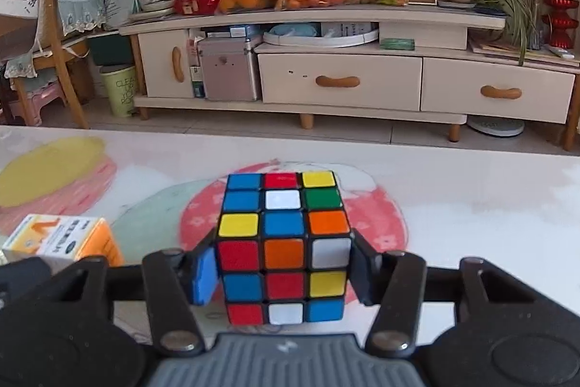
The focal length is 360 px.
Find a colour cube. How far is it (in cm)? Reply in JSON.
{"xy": [284, 234], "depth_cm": 11.4}
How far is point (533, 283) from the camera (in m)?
0.141
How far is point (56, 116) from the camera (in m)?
1.610
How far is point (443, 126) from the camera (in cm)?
115.1
